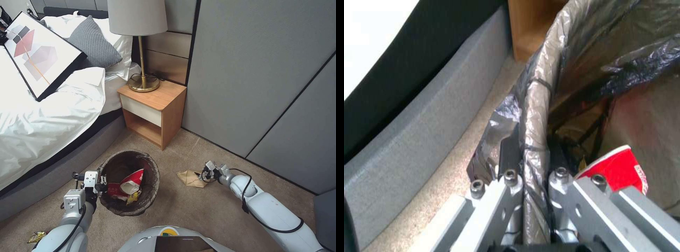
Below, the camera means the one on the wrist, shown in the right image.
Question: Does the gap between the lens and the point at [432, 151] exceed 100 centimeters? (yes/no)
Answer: no

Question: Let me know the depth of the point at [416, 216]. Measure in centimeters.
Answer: It's 53.1 centimeters away.

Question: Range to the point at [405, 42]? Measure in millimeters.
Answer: Maybe 371 millimeters.

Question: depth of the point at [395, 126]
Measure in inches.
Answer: 17.3 inches, roughly.

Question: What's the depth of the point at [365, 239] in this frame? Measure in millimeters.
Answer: Roughly 496 millimeters from the viewpoint.

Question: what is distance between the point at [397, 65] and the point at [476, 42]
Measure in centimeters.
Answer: Estimated: 24.9 centimeters.

